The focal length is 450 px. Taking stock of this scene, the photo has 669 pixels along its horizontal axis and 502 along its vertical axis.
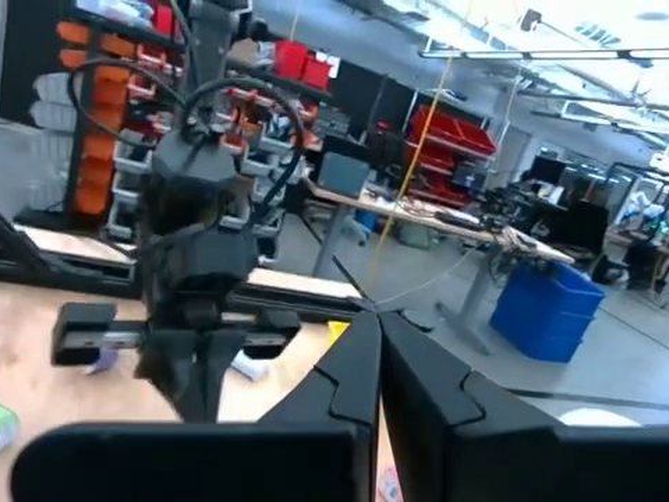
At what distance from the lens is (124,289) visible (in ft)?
1.959

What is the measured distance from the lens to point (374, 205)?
2.300 metres

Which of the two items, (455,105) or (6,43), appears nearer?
(6,43)

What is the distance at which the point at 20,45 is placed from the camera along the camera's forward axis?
133.64 inches

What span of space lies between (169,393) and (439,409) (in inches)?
11.96

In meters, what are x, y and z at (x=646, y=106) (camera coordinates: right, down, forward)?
(3.406, -1.578, 4.915)

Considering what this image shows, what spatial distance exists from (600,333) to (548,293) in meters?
1.522

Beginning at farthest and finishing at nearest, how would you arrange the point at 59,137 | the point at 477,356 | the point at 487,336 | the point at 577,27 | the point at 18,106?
1. the point at 577,27
2. the point at 18,106
3. the point at 487,336
4. the point at 477,356
5. the point at 59,137

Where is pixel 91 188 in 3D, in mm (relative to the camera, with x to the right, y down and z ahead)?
(-1306, -333, 2405)

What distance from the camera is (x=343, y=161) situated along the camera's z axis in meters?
2.225

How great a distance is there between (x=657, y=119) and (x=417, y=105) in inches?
107.47

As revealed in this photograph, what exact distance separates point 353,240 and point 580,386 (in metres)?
2.220

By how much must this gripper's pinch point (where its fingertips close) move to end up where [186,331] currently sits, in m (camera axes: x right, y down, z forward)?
(-0.117, 0.039, 0.216)

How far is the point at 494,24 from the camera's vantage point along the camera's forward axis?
4.734 m

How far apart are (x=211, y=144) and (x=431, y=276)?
12.417 ft

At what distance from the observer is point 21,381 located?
1.350 ft

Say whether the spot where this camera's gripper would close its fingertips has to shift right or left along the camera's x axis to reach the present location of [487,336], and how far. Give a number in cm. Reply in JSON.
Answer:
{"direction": "right", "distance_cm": 106.2}

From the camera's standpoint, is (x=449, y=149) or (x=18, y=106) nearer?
(x=18, y=106)

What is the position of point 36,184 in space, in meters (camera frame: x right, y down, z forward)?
(-1.638, -0.364, 2.456)

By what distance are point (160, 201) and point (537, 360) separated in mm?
3208

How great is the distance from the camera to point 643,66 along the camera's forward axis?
4.732m

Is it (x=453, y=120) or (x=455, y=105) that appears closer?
(x=453, y=120)

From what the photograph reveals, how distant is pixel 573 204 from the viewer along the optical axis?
4.473 metres

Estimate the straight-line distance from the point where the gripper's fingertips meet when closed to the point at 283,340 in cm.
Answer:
29.1

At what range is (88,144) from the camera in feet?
7.623

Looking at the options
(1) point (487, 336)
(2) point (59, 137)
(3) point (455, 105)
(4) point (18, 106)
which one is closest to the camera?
(2) point (59, 137)

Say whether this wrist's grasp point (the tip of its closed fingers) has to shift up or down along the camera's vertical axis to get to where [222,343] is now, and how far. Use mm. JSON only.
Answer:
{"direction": "down", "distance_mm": 50}
